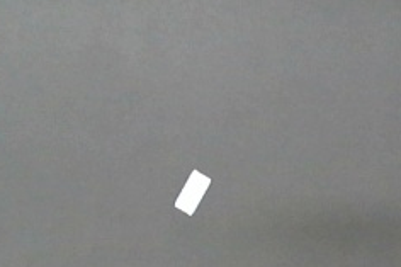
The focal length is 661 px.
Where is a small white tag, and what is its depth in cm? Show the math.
Position in the image: (194, 194)
Opposite edges: (181, 212), (203, 173)
Size in pixels = sqrt((203 - 181)^2 + (212 - 173)^2) = 45 px
Physical size ≈ 3.8 cm
Depth = focal length * physical size / size in pixels = 661 * 3.8 / 45 = 55.8 cm
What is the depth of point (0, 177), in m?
0.557
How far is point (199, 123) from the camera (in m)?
0.546
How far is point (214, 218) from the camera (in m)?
0.567
